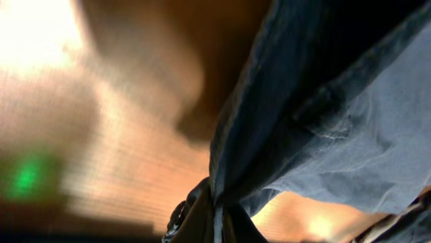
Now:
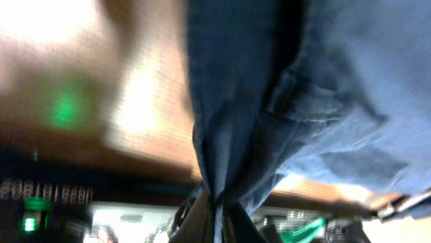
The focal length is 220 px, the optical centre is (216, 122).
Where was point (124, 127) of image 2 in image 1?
[85, 194]
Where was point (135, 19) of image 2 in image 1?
[96, 114]
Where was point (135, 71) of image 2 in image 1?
[97, 150]
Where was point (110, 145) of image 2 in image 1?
[72, 211]
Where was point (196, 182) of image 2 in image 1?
[159, 235]
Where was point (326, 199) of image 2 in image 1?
[291, 240]
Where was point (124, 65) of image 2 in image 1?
[87, 147]
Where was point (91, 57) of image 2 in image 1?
[56, 143]
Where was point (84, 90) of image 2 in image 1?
[47, 168]
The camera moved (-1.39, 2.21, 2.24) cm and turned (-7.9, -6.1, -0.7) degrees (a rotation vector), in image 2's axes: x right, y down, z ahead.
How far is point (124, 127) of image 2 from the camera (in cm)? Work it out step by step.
Match in image 1: (85, 194)
Lens distortion: small
Corrected for the turn = (85, 194) rotated by (7.9, 6.1, 0.7) degrees = (118, 157)
Shift in y = 157 − 127 = 30 px
Pixels from centre = 157 − 122 = 35 px
Depth = (focal length × move down − pixels from centre × move ahead) / shift = (220 × 2.21 − 35 × 2.24) / 30 = (486.2 − 78.4) / 30 = 407.8 / 30 = 13.6 cm
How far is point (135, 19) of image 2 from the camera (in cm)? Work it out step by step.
Match in image 1: (96, 114)
Lens distortion: small
Corrected for the turn = (96, 114) rotated by (7.9, 6.1, 0.7) degrees = (124, 83)
Shift in y = 83 − 19 = 64 px
Pixels from centre = 83 − 122 = -39 px
Depth = (focal length × move down − pixels from centre × move ahead) / shift = (220 × 2.21 − (-39) × 2.24) / 64 = (486.2 − (-87.36)) / 64 = 573.56 / 64 = 9.0 cm
